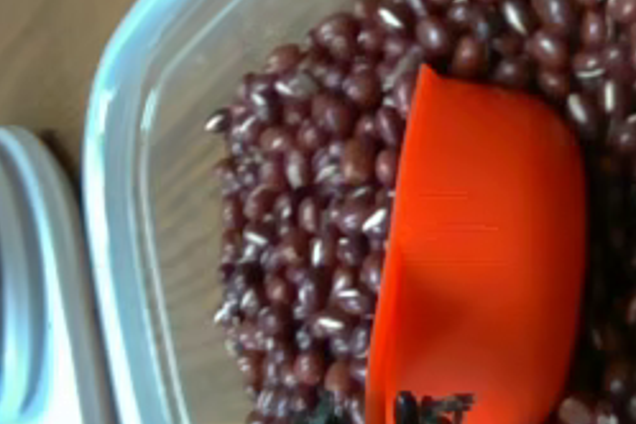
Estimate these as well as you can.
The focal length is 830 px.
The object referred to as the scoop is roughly 4.7 cm long.
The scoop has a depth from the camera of 12.2 cm.
